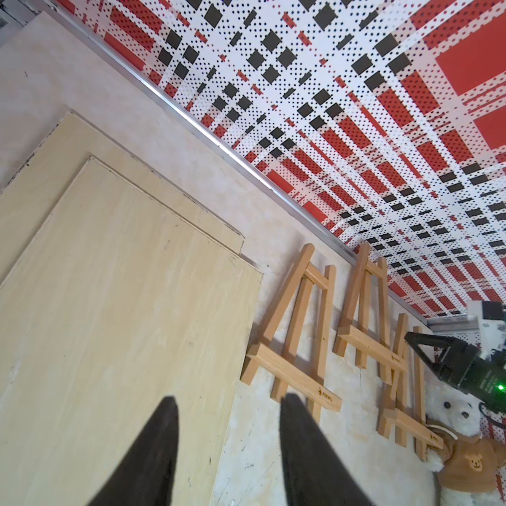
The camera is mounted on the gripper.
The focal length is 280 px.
How far away from the viewer does the pale plywood board at pixel (115, 320) sit? A rough figure will do.
Roughly 13 inches
left/right distance from the fingertips to the pale plywood board at pixel (115, 320)
A rough figure will do.
Left 5 inches
